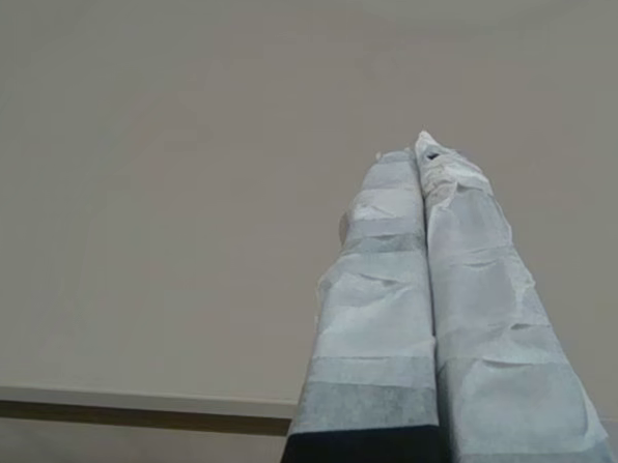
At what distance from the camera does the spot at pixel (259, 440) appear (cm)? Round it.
23cm.
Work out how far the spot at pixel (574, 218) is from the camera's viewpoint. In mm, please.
255mm.
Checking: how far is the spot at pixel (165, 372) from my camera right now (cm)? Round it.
24cm.
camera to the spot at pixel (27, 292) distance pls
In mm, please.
257mm.
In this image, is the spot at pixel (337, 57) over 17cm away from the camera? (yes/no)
Yes.
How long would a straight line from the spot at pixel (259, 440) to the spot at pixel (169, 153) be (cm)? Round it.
12cm.
